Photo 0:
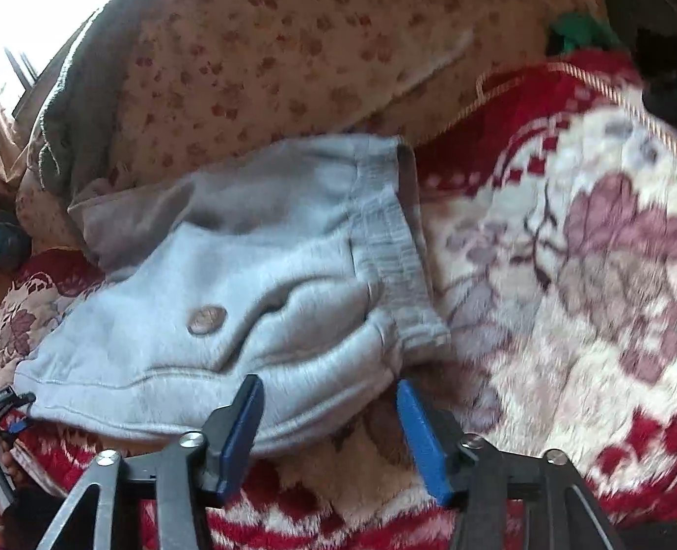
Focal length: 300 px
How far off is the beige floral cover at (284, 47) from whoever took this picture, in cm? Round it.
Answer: 39 centimeters
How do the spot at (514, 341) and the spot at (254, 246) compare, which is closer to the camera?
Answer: the spot at (514, 341)
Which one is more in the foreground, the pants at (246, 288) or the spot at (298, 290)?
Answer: the spot at (298, 290)
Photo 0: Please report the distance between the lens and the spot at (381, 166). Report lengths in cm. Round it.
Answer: 29 centimeters
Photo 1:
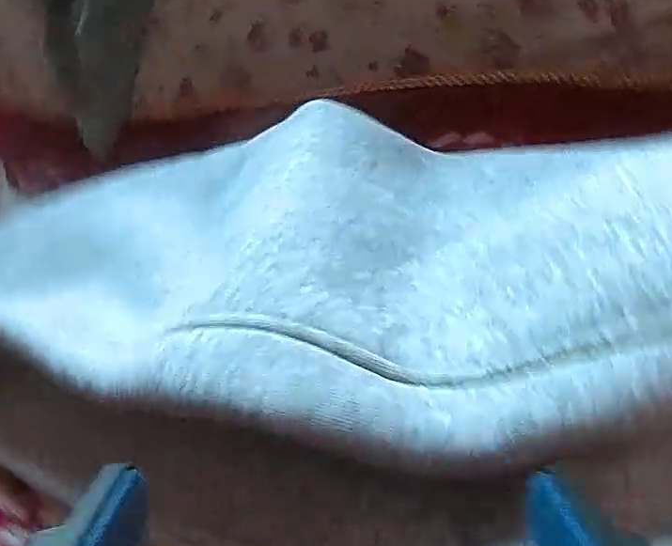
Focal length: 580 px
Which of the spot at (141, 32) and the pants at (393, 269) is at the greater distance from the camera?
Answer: the spot at (141, 32)
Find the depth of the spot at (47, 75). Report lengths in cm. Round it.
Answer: 71 centimeters
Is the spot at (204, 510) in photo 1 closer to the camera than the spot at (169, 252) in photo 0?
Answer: yes
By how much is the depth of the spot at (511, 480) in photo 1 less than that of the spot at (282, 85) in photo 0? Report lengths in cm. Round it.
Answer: 27 centimeters
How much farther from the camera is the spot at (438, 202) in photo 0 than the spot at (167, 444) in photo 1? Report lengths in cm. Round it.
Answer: 13 centimeters
